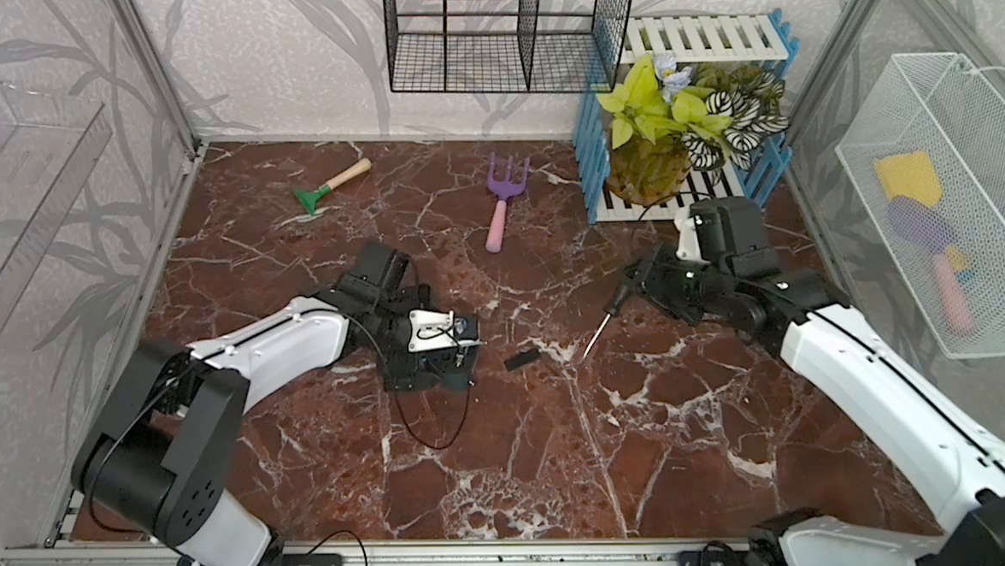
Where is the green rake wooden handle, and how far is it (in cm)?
(308, 199), 113.3 cm
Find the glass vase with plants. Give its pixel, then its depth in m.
(671, 123), 0.922 m
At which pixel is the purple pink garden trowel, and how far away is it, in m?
(910, 216), 0.894 m
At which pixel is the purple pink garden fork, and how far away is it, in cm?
(505, 188), 115.5 cm
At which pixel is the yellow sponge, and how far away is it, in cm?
(915, 180), 86.0 cm
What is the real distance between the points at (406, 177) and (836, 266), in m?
0.781
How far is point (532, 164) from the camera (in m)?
1.184
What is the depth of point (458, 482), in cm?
83.0
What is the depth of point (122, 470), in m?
0.455
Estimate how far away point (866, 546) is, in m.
0.549
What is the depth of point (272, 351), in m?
0.549
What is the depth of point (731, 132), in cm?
88.3
